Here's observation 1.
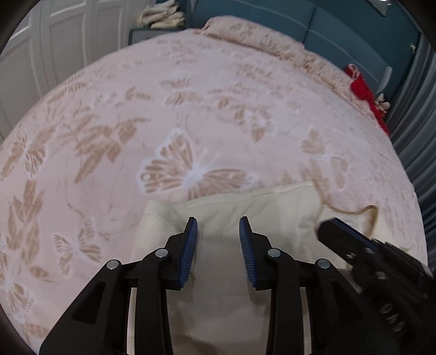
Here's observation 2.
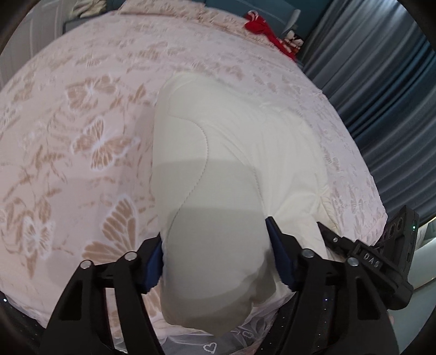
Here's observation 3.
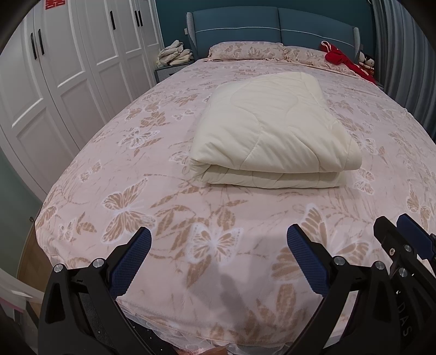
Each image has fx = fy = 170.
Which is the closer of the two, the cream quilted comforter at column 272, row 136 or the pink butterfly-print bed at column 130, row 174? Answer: the cream quilted comforter
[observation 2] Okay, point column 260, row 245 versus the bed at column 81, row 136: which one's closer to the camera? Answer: point column 260, row 245
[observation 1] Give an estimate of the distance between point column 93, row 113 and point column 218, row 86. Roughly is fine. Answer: around 10 inches
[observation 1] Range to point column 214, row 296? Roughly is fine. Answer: around 5 inches
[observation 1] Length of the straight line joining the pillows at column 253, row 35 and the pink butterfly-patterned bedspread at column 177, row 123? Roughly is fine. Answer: around 36 inches
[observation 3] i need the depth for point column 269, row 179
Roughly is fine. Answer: around 9 inches
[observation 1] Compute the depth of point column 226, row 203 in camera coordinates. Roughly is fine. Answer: around 7 inches
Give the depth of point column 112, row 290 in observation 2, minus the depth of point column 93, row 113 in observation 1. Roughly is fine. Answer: -3 inches
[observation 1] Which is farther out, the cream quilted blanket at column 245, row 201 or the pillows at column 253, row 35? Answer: the pillows
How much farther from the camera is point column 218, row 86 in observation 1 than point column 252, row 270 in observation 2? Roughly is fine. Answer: 9 inches
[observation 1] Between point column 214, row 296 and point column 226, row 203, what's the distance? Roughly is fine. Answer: around 4 inches
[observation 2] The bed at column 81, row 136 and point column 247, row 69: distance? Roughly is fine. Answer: around 23 inches
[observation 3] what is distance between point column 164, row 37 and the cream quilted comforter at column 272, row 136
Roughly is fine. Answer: around 88 inches
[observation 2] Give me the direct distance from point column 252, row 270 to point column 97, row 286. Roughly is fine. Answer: around 3 inches
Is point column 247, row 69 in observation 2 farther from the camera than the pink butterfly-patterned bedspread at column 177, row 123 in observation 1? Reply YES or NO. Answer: YES
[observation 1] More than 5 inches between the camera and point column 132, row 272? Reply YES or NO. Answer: NO
